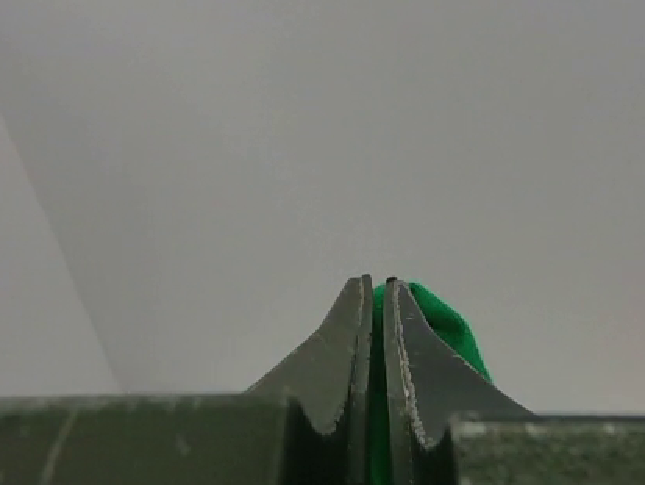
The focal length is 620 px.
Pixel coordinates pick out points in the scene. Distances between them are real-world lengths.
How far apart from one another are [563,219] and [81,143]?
0.550 m

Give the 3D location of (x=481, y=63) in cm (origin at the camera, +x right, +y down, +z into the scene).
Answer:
(12.7, -14.3, 47.6)

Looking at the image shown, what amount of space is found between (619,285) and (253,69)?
0.387 metres

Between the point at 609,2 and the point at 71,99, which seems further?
the point at 71,99

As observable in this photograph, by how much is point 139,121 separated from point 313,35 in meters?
0.246

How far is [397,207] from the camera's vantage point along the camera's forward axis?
58.4cm

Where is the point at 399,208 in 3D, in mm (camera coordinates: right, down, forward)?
(74, -32, 585)

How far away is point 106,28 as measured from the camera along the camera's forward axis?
2.091ft

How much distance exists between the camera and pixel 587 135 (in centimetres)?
46.5

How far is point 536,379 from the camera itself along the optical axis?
614 millimetres

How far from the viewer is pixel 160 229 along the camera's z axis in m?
0.763

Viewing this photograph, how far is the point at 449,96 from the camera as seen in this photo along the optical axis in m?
0.503

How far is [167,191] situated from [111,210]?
107 millimetres

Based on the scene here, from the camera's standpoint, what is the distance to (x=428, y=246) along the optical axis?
1.940ft

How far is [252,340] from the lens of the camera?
2.593 feet

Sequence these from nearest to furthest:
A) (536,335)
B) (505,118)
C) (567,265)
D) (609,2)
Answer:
(609,2) → (505,118) → (567,265) → (536,335)

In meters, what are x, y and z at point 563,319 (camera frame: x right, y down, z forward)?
(0.227, 0.073, 0.564)

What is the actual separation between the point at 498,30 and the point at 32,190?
650 millimetres

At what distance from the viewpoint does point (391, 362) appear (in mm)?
95

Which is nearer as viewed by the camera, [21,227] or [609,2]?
[609,2]

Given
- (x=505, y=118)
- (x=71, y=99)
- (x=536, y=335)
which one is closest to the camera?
(x=505, y=118)

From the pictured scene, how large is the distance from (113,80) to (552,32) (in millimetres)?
457

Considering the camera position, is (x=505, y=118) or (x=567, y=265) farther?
(x=567, y=265)
